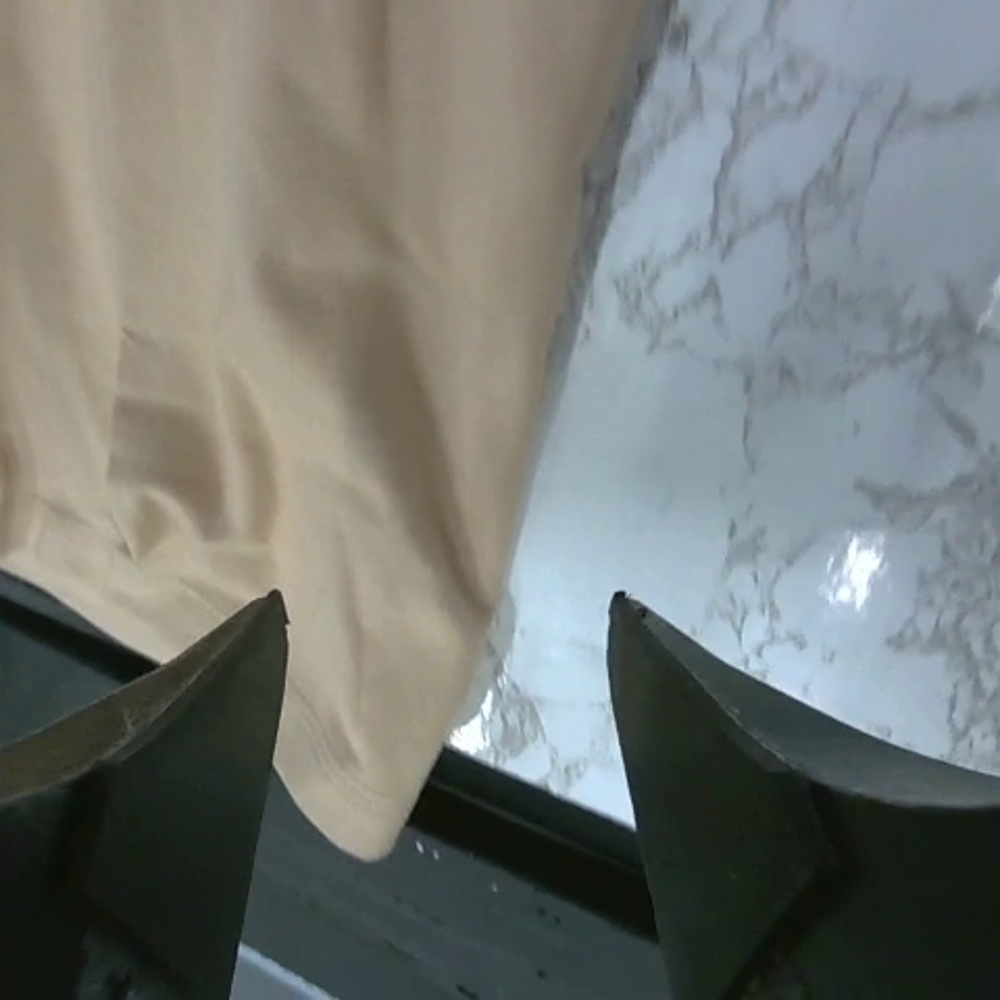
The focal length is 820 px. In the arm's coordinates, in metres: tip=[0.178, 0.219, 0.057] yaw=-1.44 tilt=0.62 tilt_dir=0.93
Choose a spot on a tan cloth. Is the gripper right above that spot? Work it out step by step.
Tan cloth: at (217, 261)
Going straight down, the gripper lands at: (539, 513)
Error right in the picture ≈ -0.084 m
Error up in the picture ≈ 0.050 m
Picture right, in the arm's axes = (cos(yaw), sin(yaw)) = (cos(-1.44), sin(-1.44)) = (0.130, -0.991)
Picture up, in the arm's axes = (-sin(yaw), cos(yaw)) = (0.991, 0.130)
Move = error right × picture right + error up × picture up = -0.084 × (0.130, -0.991) + 0.050 × (0.991, 0.130) = (0.039, 0.090) m
Goal = tip + move = (0.178, 0.219) + (0.039, 0.090) = (0.217, 0.309) m
Distance to move = √(0.039² + 0.090²) = 0.098 m
Lined up (within 0.02 m)? 0.098 ≥ 0.02, so no
